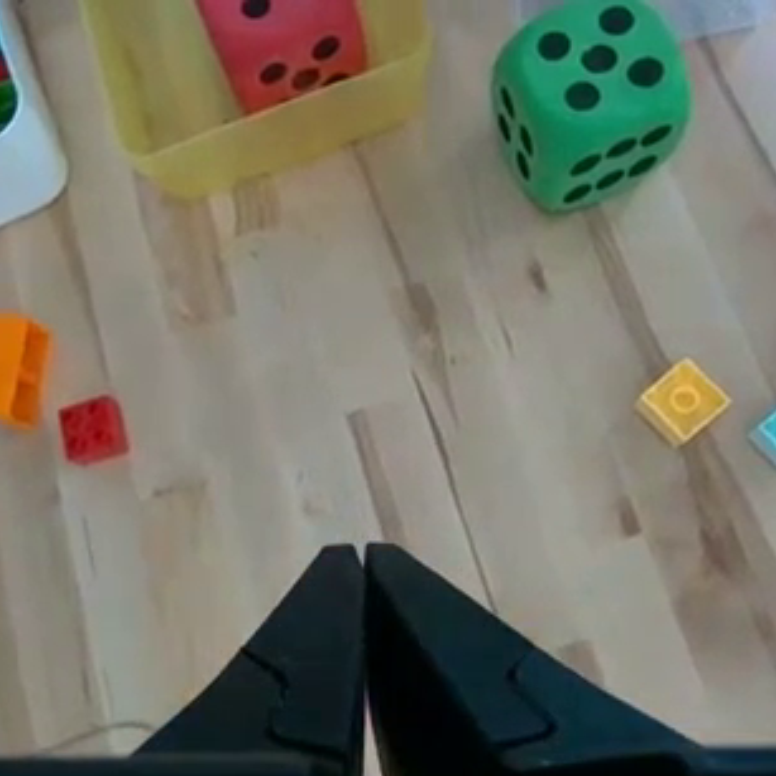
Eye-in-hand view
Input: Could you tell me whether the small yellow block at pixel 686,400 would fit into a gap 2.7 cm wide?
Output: no
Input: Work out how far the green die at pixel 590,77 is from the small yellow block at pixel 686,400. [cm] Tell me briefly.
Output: ~16.9 cm
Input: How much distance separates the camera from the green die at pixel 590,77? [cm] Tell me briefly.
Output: Approximately 40.6 cm.
